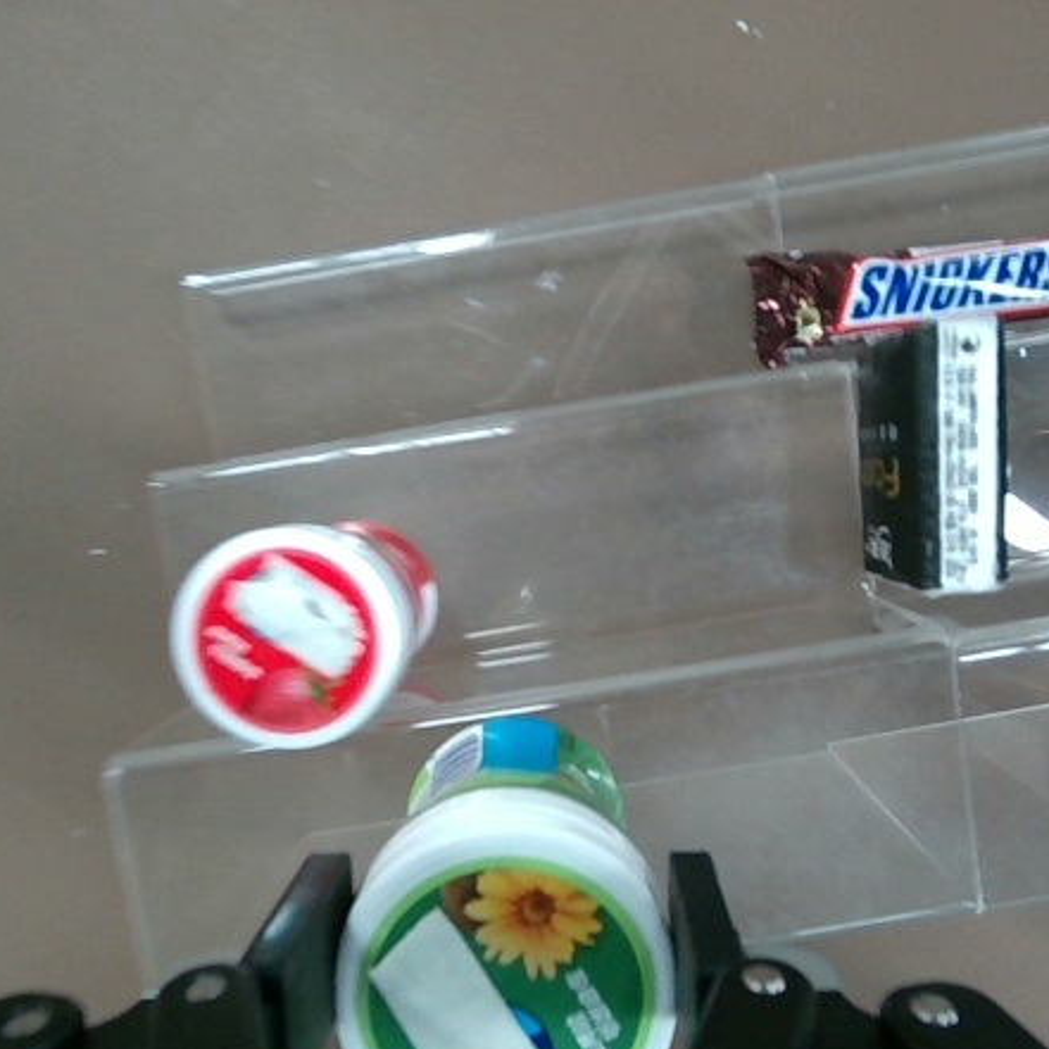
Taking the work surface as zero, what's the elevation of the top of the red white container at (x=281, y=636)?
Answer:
17.2 centimetres
